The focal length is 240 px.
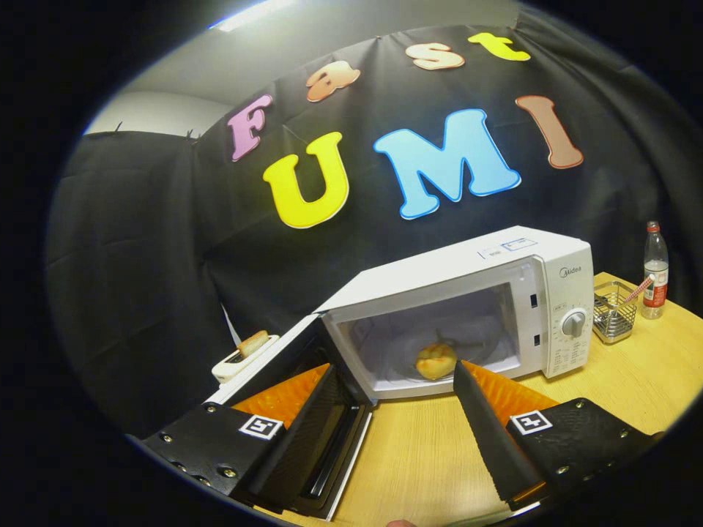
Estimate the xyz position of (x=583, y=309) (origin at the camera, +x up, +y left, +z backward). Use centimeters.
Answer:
(-6.4, -27.9, -18.5)

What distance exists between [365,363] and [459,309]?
0.998 ft

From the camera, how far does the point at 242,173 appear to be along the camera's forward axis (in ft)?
2.604

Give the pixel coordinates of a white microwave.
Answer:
[505, 293]

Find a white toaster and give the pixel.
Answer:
(245, 355)

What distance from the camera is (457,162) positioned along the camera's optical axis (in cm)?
54.8

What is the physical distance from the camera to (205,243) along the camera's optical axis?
864 mm

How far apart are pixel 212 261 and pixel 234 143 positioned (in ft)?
1.849

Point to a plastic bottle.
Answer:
[655, 271]

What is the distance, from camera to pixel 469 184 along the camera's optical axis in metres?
0.551

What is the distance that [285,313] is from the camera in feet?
2.659

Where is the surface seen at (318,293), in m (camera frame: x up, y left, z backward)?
(-0.107, 0.109, -0.762)

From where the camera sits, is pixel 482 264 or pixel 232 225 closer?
pixel 482 264

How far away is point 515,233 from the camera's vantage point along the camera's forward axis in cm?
38.5

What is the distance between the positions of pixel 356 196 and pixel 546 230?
554 millimetres

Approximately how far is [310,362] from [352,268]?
455 millimetres

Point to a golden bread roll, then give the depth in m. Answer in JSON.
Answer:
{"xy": [436, 361], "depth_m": 0.341}

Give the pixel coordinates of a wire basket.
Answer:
(614,312)

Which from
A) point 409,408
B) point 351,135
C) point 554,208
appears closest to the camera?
point 409,408

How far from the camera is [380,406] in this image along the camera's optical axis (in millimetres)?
351

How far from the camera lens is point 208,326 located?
0.785 m

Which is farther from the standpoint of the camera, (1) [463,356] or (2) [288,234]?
(2) [288,234]
